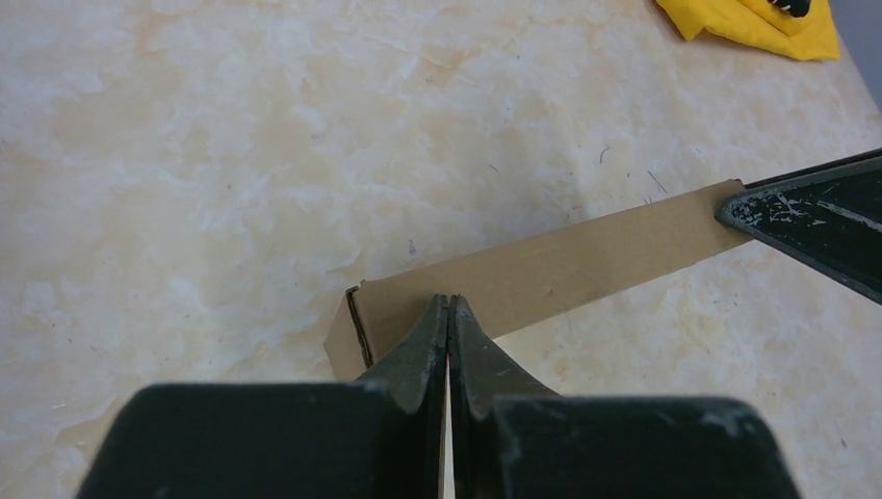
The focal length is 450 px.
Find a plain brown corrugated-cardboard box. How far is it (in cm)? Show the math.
Location: (530, 278)
Edges: (526, 239), (549, 318)
Size in pixels = √((549 - 526)² + (318 - 239)²) = 82 px
True size ≈ 3.1 cm
Distance from the camera = focal length · true size / size in pixels = 450 · 3.1 / 82 = 17.0 cm
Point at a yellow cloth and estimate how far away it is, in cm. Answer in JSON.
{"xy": [748, 30], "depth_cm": 44.4}
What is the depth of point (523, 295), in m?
0.16
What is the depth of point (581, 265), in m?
0.18
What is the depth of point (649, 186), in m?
0.38
